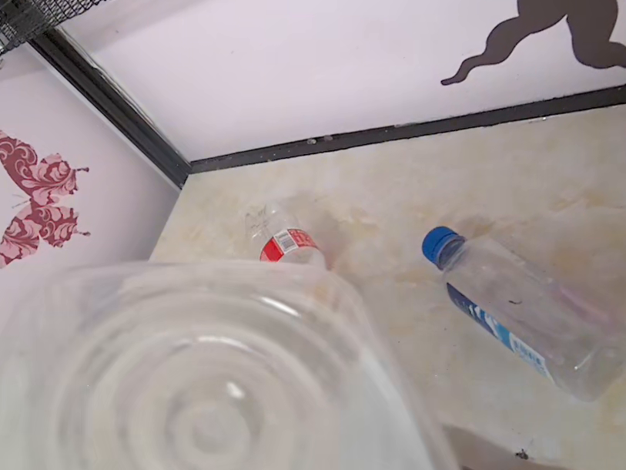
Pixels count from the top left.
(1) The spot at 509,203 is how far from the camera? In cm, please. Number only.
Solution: 50.1
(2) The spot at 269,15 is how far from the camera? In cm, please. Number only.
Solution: 58.7
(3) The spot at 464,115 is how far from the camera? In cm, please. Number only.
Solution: 61.2
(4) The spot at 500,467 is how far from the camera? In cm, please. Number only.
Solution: 38.7
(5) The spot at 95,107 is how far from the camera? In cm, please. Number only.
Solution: 75.0
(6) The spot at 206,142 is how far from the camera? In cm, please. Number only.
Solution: 80.8
